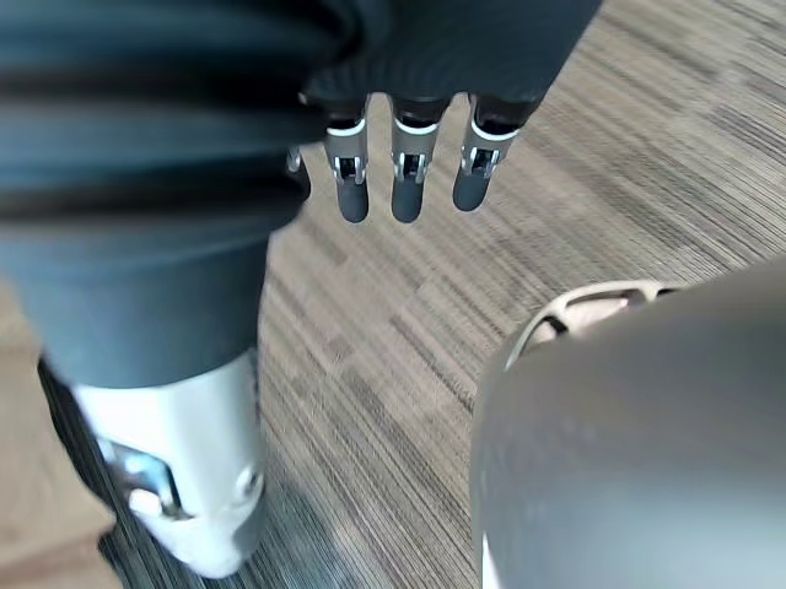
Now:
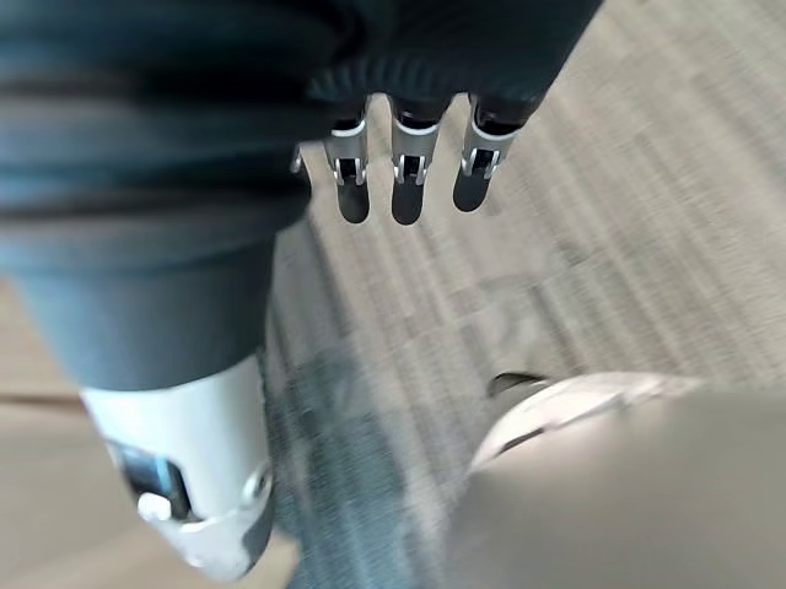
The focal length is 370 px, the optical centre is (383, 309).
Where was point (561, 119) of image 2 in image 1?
[373, 162]
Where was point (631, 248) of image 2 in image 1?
[454, 261]
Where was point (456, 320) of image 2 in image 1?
[333, 370]
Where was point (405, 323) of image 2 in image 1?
[292, 386]
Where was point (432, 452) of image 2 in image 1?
[342, 501]
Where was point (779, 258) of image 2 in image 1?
[568, 235]
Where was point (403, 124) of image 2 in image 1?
on the gripper
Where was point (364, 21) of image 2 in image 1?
on the gripper
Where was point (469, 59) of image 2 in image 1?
on the gripper
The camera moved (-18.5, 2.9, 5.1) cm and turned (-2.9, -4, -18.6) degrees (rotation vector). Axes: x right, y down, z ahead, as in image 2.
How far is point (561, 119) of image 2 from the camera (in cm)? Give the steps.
Match in image 1: (373, 162)
Lens distortion: small
Corrected for the turn = (373, 162) rotated by (2.9, 4, 18.6) degrees = (450, 148)
Disparity in x = 450 - 561 = -111 px
Pixels from centre = 450 - 383 = 67 px
Depth = (focal length * move right - pixels from centre * move ahead) / disparity = (370 * (-18.5) - 67 * 5.1) / (-111) = (-6845 - 341.7) / (-111) = -7186.7 / (-111) = 64.7 cm
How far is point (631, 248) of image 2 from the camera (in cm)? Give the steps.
Match in image 1: (454, 261)
Lens distortion: small
Corrected for the turn = (454, 261) rotated by (2.9, 4, 18.6) degrees = (496, 271)
Disparity in x = 496 - 631 = -135 px
Pixels from centre = 496 - 383 = 113 px
Depth = (focal length * move right - pixels from centre * move ahead) / disparity = (370 * (-18.5) - 113 * 5.1) / (-135) = (-6845 - 576.3) / (-135) = -7421.3 / (-135) = 55.0 cm
